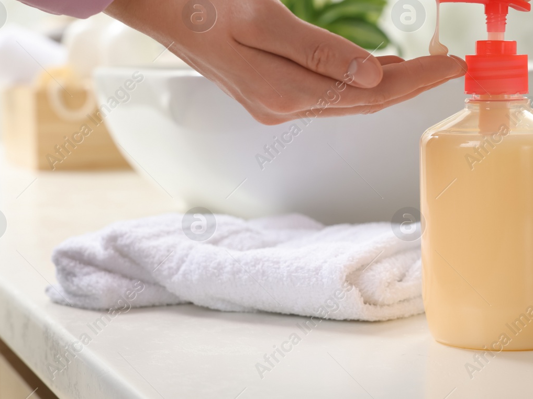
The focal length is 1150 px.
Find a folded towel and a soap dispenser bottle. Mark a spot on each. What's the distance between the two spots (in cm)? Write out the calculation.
Folded towel: pixel (244, 267), depth ≈ 67.4 cm
Soap dispenser bottle: pixel (499, 206), depth ≈ 60.3 cm
Offset across the image ≈ 14.3 cm
Depth offset = 67.4 - 60.3 = 7.1 cm
Distance = sqrt(offset across the image^2 + depth offset^2) = sqrt(14.3^2 + 7.1^2) = 16.0 cm
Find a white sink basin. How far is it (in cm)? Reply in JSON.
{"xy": [321, 150], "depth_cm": 84.2}
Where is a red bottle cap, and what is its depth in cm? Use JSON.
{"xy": [492, 50], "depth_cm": 62.2}
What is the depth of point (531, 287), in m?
0.605
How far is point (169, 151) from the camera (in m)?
0.920
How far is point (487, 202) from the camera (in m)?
0.603
